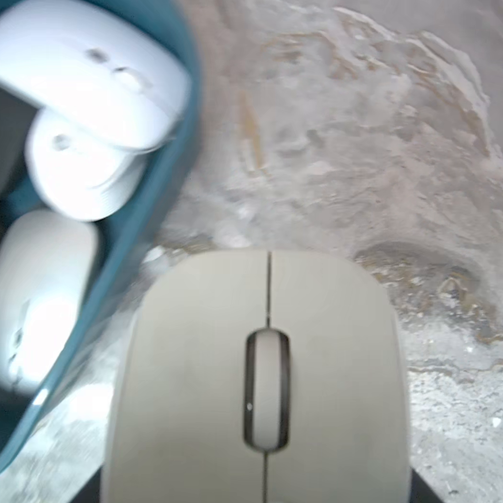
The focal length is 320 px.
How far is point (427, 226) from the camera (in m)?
0.20
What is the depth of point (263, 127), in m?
0.21
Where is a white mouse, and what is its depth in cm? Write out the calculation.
Location: (57, 49)
Endpoints: (59, 114), (110, 13)
Size in the image = sqrt((110 - 59)**2 + (114 - 13)**2) = 113 px
Physical size ~ 5.6 cm
Distance = focal length * physical size / size in the image = 320 * 5.6 / 113 = 15.9 cm
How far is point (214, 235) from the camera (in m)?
0.21
